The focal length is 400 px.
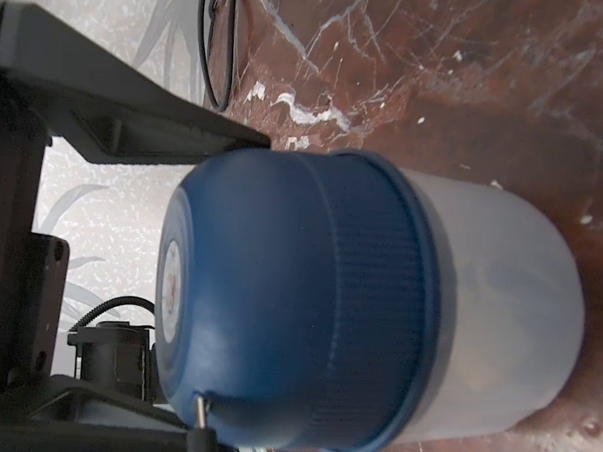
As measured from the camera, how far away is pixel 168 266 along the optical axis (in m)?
0.120

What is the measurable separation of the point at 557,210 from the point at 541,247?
21 millimetres

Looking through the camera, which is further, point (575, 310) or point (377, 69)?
point (377, 69)

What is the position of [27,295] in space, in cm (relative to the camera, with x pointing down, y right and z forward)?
(2.3, -9.9, 12.7)

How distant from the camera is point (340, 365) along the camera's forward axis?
9.5cm

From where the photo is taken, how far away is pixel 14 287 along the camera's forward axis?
0.120 meters

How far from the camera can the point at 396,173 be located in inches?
4.67

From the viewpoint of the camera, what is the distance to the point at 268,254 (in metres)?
0.093

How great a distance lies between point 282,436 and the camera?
10.0 cm

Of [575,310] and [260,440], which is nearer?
[260,440]

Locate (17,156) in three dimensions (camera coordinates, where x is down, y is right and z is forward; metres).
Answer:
(-0.020, -0.084, 0.106)

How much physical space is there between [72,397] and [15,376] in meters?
0.021

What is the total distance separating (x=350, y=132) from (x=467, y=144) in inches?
3.20

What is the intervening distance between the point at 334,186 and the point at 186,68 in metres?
0.585

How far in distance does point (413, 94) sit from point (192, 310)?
0.515 ft

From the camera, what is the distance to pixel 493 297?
0.117m

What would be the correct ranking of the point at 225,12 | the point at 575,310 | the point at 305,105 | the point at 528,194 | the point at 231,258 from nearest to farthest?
the point at 231,258, the point at 575,310, the point at 528,194, the point at 305,105, the point at 225,12

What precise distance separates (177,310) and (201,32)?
0.445 metres

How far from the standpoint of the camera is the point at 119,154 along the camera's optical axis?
147mm

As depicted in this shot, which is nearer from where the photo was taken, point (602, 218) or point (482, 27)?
point (602, 218)

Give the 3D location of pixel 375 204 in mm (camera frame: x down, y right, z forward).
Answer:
(-4, 17, 108)

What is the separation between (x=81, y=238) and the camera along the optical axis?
0.634 metres

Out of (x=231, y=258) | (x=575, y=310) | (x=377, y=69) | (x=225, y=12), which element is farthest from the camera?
(x=225, y=12)
